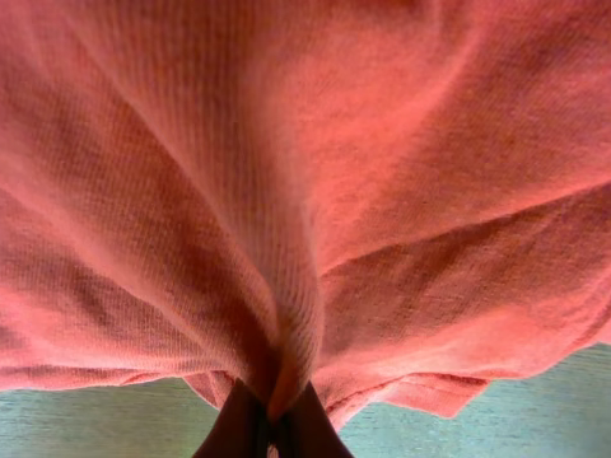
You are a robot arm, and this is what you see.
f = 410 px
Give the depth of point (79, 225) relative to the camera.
Around 8.7 centimetres.
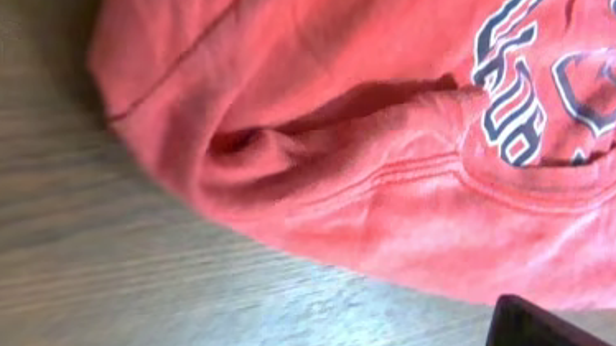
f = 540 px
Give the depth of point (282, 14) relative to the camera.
Around 16.7 centimetres.
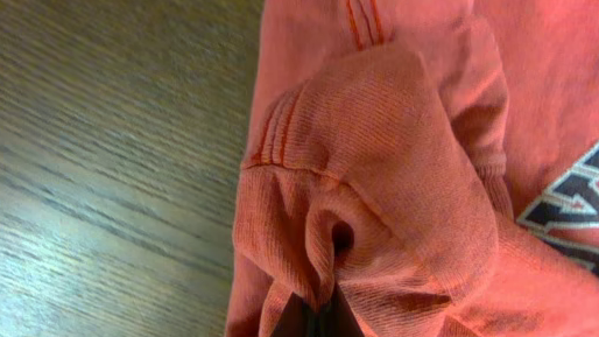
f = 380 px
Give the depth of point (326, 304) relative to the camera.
Around 7.9 centimetres.
